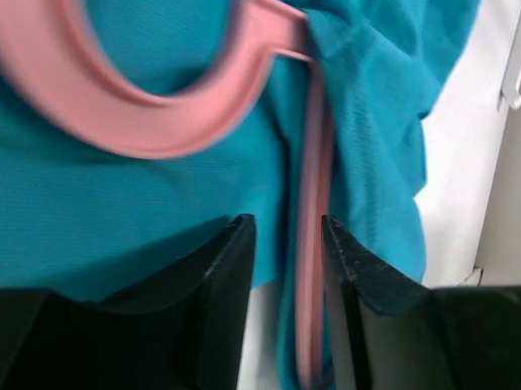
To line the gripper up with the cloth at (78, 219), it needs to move 2.2 inches to the left.
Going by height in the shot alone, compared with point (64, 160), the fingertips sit lower.
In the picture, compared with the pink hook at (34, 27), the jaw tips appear lower.
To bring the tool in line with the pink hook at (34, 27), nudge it left.
